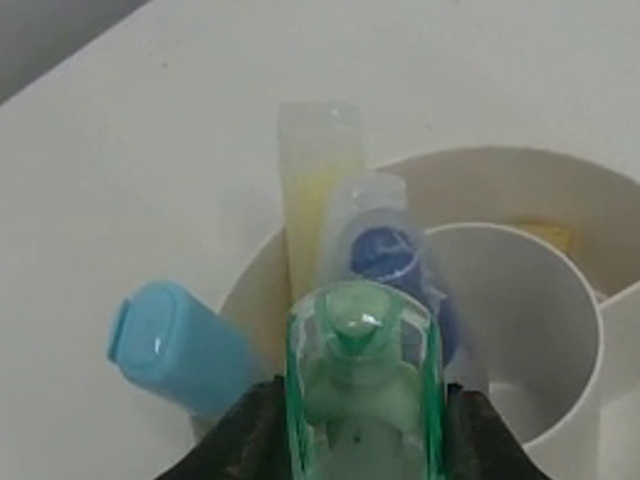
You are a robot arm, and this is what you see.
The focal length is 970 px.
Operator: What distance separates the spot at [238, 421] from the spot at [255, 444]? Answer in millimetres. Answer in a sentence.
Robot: The segment joining the spot at [238, 421] and the spot at [255, 444] has a length of 12 mm.
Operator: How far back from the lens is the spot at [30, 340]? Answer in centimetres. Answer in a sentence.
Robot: Looking through the camera, the spot at [30, 340] is about 38.9 cm away.
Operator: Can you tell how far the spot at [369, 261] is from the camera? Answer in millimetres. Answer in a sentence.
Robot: Seen from the camera, the spot at [369, 261] lies at a depth of 190 mm.
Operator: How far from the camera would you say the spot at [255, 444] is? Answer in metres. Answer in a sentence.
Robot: The spot at [255, 444] has a depth from the camera of 0.118 m.
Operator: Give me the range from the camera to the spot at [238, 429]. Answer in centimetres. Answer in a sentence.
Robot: The spot at [238, 429] appears at a camera distance of 12.5 cm.
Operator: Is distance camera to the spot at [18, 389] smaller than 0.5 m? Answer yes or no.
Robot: Yes
